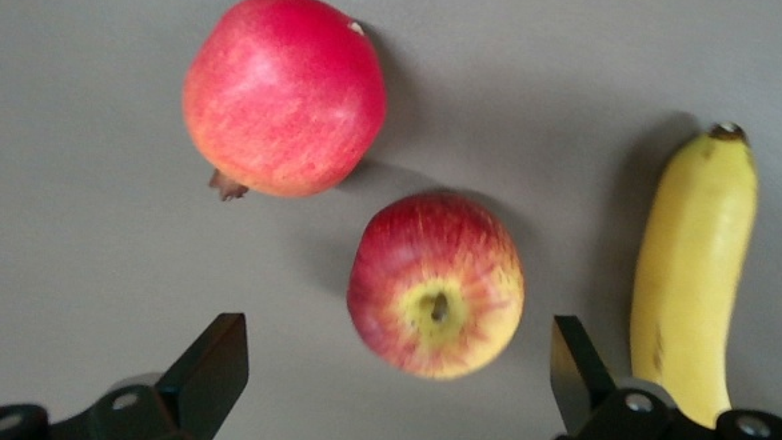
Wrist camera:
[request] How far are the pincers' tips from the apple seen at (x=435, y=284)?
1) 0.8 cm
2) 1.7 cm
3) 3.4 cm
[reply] 3) 3.4 cm
